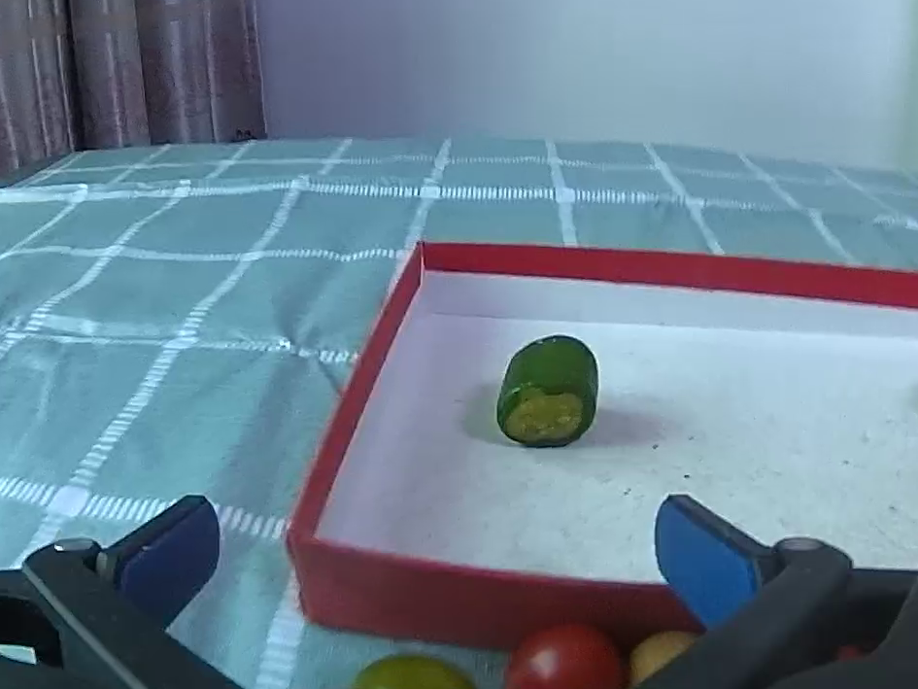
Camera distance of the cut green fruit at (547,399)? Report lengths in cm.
Approximately 23.3 cm.
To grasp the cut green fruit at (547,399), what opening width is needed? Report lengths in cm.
Approximately 3.3 cm.
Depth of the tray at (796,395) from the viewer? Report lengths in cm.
Approximately 26.7 cm.
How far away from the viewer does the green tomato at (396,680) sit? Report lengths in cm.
Approximately 13.2 cm.
